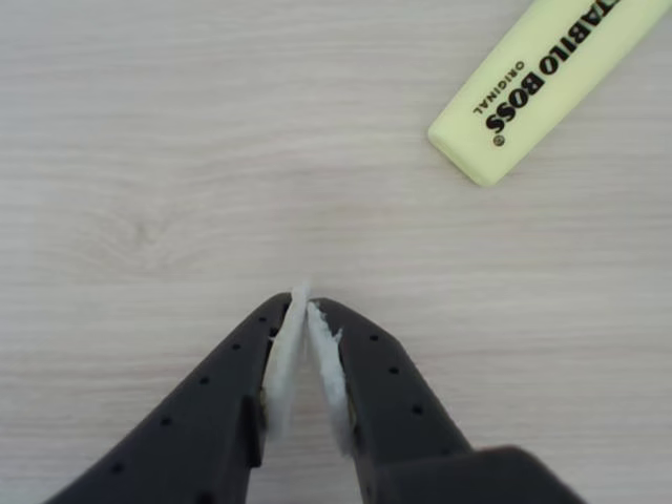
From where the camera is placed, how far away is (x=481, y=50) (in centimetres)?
11.6

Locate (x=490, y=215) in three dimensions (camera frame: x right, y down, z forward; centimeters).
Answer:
(6.0, -2.0, 11.9)

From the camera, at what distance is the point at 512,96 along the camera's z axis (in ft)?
0.355

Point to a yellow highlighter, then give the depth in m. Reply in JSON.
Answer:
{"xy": [537, 79], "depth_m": 0.107}

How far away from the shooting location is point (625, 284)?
0.386ft

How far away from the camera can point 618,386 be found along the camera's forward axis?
0.119m

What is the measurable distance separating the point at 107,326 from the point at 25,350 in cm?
3.2

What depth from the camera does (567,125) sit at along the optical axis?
0.381 feet

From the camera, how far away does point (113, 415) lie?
5.03 inches

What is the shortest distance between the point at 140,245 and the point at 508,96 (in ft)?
0.412

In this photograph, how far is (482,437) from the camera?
0.122 m

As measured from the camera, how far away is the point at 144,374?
0.127 meters

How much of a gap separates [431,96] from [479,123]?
0.73 inches

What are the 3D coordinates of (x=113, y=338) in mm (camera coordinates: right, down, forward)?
(-67, 22, 127)
